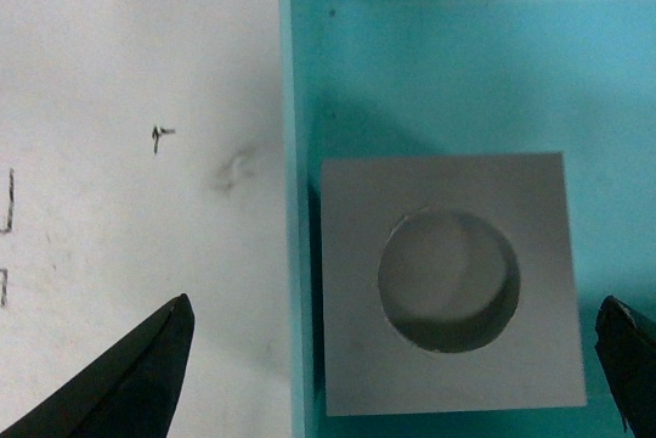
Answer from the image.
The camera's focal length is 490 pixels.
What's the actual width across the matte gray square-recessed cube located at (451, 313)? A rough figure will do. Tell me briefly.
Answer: Approximately 3 inches.
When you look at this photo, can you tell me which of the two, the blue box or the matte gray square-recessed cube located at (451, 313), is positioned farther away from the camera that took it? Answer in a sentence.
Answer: The blue box is the more distant one.
